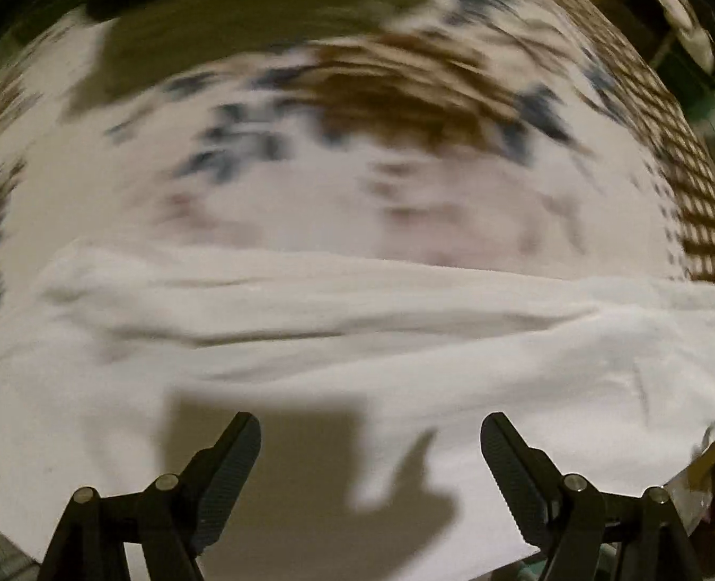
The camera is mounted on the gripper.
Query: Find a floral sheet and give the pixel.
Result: (313, 178)
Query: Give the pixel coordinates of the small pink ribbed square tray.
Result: not in view
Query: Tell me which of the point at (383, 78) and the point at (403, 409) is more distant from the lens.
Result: point at (383, 78)
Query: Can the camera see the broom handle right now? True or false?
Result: false
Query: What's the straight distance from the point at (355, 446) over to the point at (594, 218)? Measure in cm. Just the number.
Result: 16.7
